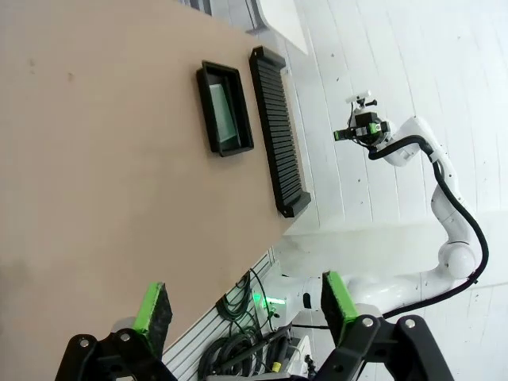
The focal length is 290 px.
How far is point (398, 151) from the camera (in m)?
0.745
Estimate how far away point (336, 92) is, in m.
1.776
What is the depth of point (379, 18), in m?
1.517
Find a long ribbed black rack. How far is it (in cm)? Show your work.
Location: (280, 132)
Edges: (264, 47), (296, 216)
Span in the image = √((296 − 264)² + (216 − 47)²) = 172 px
Actual span ≈ 47.0 cm
Distance = focal length × actual span / span in the image = 290 × 47.0 / 172 = 79.2 cm
